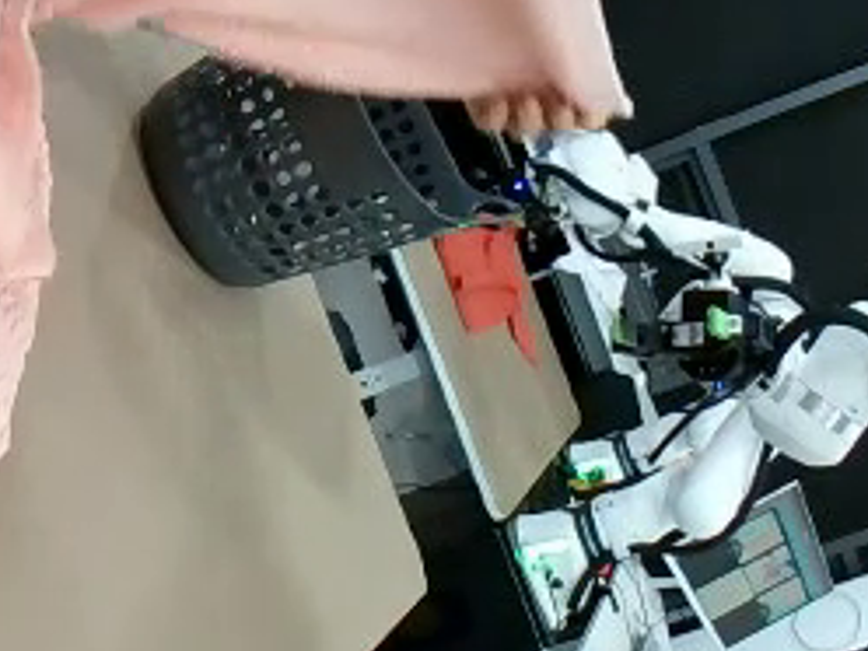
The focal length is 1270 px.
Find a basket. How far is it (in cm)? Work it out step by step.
Position in the image: (285, 180)
Endpoints: (157, 193), (434, 119)
Size in pixels = sqrt((434 - 157)**2 + (193 - 119)**2) = 287 px
True size ~ 23.0 cm
Distance from the camera = focal length * true size / size in pixels = 1270 * 23.0 / 287 = 101.8 cm
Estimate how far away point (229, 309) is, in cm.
105.9
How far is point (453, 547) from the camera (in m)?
2.151
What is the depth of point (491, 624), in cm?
212.5
